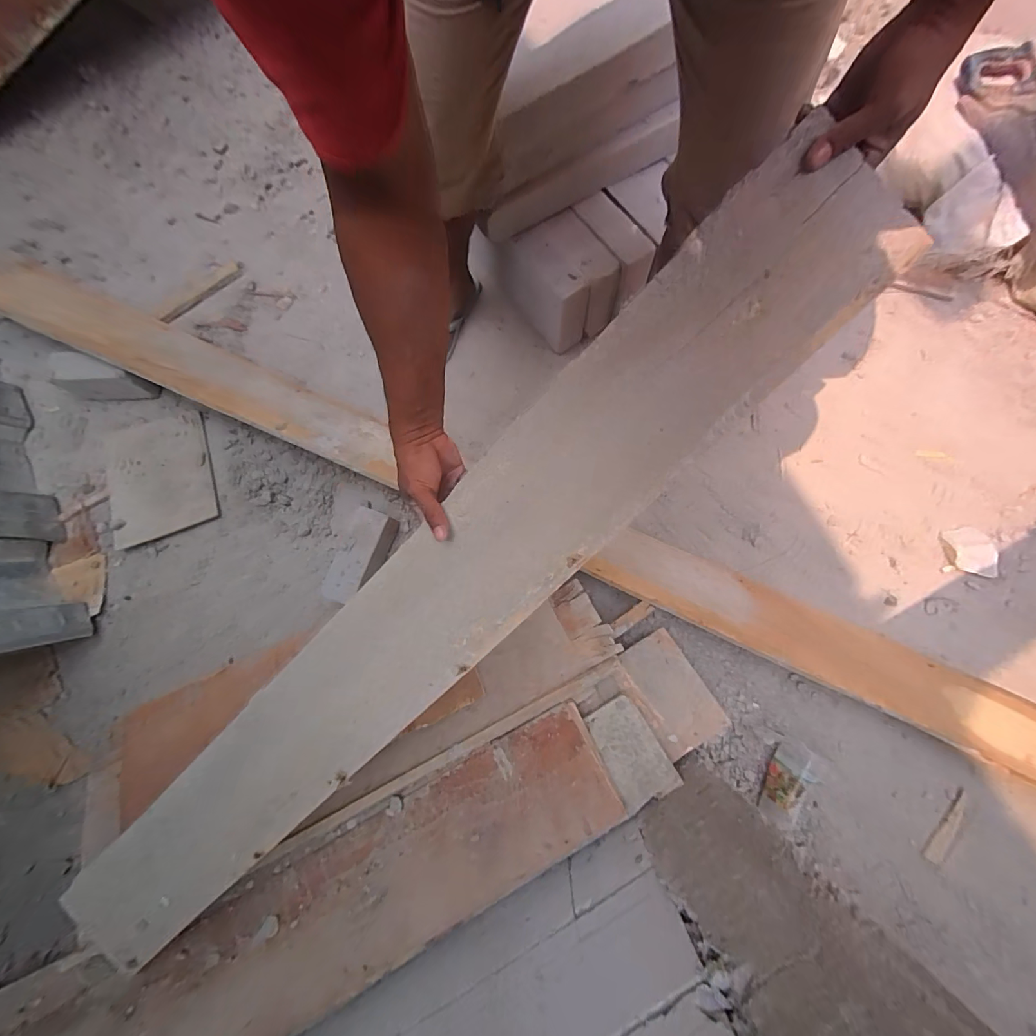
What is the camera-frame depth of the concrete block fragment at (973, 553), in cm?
91.0
